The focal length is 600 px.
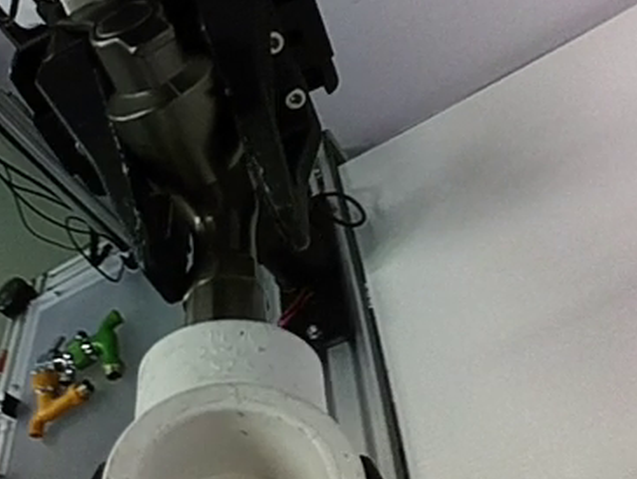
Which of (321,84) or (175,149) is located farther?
(321,84)

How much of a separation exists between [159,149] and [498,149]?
0.54m

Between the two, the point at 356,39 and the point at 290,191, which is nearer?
the point at 290,191

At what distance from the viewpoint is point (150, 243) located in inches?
5.30

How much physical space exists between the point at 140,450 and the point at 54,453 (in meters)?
0.68

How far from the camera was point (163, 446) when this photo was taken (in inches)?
3.00

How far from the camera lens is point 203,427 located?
7.9cm

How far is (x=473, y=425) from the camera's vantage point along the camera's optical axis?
45.3cm

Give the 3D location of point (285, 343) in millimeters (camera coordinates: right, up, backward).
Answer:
(-6, -19, -109)

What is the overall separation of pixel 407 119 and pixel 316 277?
0.25 meters

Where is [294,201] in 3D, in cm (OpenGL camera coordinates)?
(-0.5, 0.8, -13.4)

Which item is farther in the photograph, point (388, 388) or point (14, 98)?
point (14, 98)

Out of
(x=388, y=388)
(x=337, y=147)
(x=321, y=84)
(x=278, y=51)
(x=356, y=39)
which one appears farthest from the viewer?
(x=337, y=147)

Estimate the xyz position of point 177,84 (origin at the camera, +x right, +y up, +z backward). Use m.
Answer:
(-0.032, 0.035, -0.130)

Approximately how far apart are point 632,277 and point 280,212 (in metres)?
0.42

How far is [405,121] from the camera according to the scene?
0.72 meters

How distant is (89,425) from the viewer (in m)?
0.65

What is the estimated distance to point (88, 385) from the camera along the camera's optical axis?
671 mm

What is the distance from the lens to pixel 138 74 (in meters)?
0.13

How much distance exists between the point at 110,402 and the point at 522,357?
1.494ft

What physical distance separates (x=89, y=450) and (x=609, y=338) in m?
0.54

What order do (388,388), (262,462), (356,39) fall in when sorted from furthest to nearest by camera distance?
(356,39) > (388,388) > (262,462)

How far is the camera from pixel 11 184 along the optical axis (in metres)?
0.73
